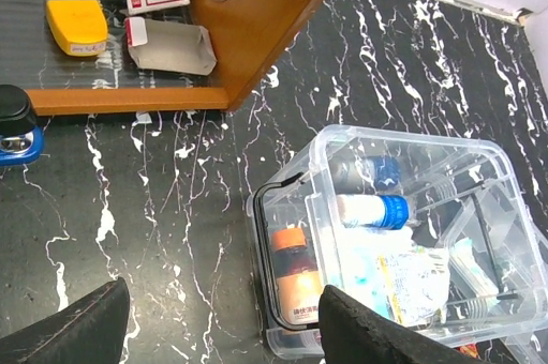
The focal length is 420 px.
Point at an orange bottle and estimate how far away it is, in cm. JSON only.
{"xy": [299, 284], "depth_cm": 33.9}
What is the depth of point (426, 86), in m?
0.557
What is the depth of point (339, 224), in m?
0.276
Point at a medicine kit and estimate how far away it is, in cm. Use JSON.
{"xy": [413, 222], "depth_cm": 46.0}
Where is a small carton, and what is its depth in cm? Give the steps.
Pixel: (161, 45)
Edge pixels: (127, 41), (214, 51)
Span in the image = sqrt((214 - 127)^2 + (51 - 41)^2) = 88 px
True span ≈ 8.0 cm
Distance = focal length * true span / span in the image = 420 * 8.0 / 88 = 38.2 cm
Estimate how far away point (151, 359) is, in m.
0.322
